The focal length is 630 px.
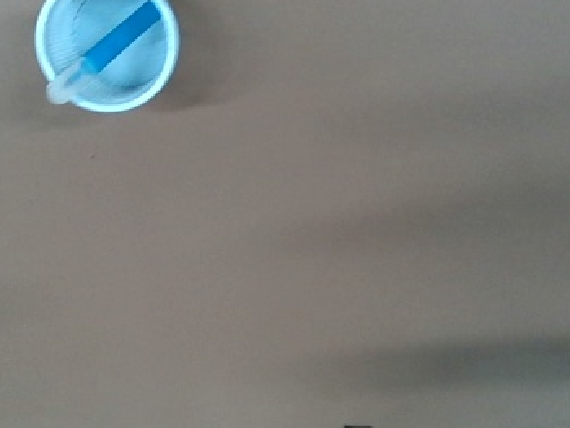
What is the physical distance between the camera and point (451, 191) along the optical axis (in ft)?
1.812

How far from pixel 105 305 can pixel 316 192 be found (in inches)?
8.36

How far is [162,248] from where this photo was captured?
1.772 ft

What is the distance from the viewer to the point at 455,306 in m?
0.587

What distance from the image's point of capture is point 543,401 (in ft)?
2.062

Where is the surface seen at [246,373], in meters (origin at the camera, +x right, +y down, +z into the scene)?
(-0.037, 0.148, 0.587)

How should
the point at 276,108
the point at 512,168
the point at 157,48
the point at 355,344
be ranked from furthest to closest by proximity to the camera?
the point at 355,344 → the point at 512,168 → the point at 276,108 → the point at 157,48

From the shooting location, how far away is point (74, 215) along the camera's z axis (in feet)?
1.715

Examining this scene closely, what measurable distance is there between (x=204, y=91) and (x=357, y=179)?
0.483ft

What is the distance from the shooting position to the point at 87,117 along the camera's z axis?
0.499 m

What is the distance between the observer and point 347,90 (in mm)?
516

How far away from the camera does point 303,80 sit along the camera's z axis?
0.509 metres

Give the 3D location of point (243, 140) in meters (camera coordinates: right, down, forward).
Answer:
(-0.035, -0.061, 0.519)

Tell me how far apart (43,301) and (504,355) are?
0.424 meters

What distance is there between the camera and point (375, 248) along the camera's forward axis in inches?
22.08

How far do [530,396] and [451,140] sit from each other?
0.871 feet

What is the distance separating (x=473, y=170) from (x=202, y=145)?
0.742ft

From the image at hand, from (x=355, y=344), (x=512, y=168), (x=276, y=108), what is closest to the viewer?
(x=276, y=108)

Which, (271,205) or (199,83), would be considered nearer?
(199,83)

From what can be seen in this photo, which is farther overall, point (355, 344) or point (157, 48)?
point (355, 344)

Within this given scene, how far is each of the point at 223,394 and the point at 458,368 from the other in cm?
21.9

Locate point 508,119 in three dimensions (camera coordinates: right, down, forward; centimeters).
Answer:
(18.0, -7.7, 53.8)
